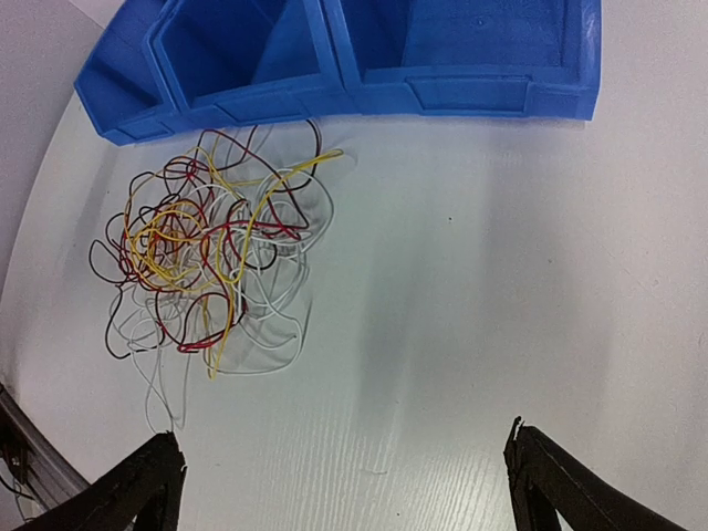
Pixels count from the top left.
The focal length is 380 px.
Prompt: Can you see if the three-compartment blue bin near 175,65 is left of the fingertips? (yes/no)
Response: yes

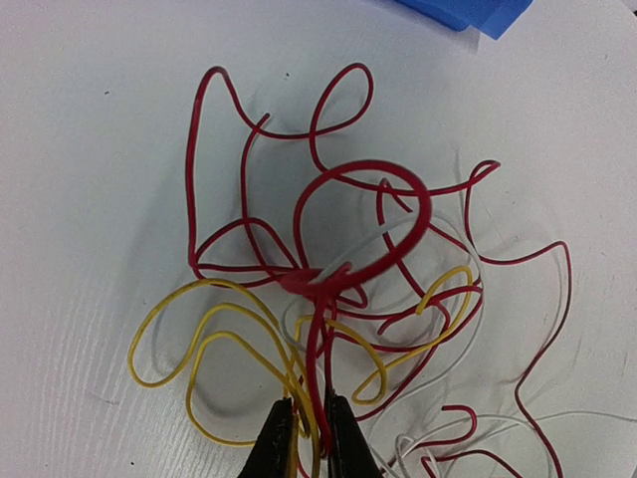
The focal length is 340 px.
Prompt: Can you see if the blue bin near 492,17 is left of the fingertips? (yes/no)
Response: no

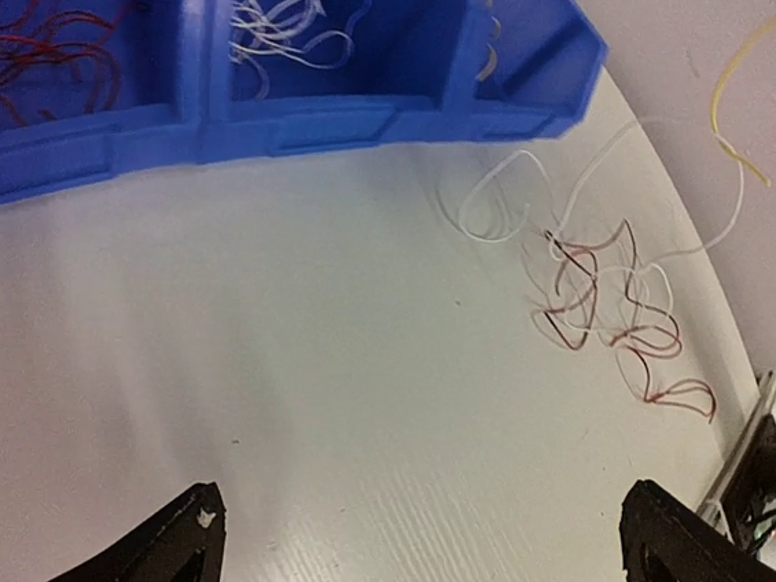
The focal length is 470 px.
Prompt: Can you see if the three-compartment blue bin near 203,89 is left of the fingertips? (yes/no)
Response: yes

